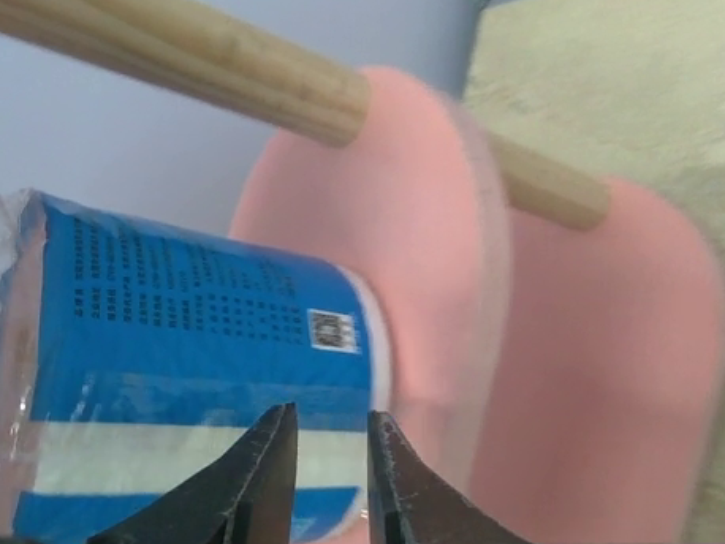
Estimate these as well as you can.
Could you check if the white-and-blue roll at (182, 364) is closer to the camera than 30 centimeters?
yes
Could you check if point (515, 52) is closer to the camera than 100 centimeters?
yes
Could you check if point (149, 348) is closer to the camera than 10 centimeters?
no
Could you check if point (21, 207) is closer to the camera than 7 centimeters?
no
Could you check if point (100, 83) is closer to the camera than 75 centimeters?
yes
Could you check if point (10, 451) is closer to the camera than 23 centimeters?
yes
